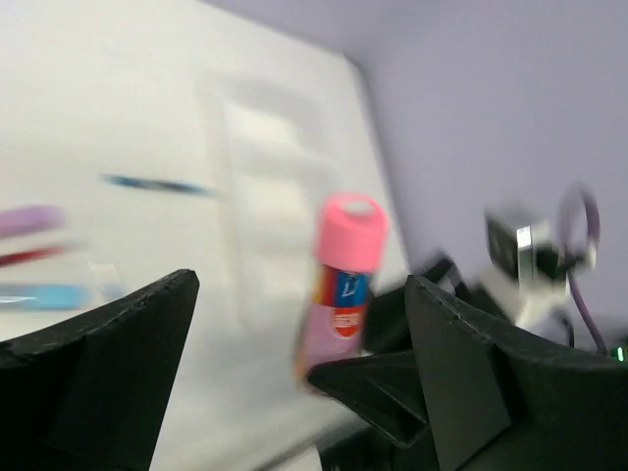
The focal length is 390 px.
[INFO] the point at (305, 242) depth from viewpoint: 612mm
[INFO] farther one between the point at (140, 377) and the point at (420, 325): the point at (420, 325)
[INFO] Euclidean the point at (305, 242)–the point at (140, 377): 510mm
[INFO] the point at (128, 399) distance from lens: 98mm
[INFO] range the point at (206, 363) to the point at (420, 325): 392mm
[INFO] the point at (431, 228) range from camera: 836mm
